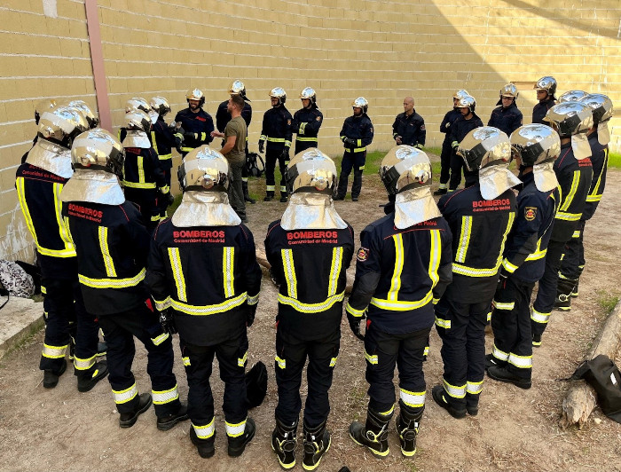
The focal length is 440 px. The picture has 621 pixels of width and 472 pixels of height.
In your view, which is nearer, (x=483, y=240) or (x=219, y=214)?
(x=219, y=214)

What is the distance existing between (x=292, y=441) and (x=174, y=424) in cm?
104

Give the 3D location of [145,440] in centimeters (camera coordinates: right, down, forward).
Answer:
(-126, 156, 338)

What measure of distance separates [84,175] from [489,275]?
123 inches

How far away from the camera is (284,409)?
3164 mm

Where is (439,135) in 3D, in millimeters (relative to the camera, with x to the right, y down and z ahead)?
(4604, -3592, 15742)

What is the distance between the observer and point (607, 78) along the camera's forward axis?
14.9m

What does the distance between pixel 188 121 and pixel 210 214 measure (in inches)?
233

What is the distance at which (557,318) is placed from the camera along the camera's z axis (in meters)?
5.29

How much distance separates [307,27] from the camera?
12484mm

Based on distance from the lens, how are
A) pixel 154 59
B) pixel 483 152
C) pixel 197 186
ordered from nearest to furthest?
pixel 197 186
pixel 483 152
pixel 154 59

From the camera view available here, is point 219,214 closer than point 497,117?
Yes

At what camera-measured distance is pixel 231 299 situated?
9.88ft

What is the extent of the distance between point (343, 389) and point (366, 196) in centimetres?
685

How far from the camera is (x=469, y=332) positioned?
3.67 m

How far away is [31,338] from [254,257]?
314 cm

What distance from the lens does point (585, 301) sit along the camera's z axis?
5691 mm

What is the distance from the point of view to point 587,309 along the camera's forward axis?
5.48m

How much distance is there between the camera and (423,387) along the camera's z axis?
3.28 meters

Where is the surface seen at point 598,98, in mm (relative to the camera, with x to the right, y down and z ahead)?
(3488, -1661, 5348)

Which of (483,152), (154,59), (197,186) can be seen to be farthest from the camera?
(154,59)

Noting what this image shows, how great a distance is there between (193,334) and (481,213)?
2267 millimetres
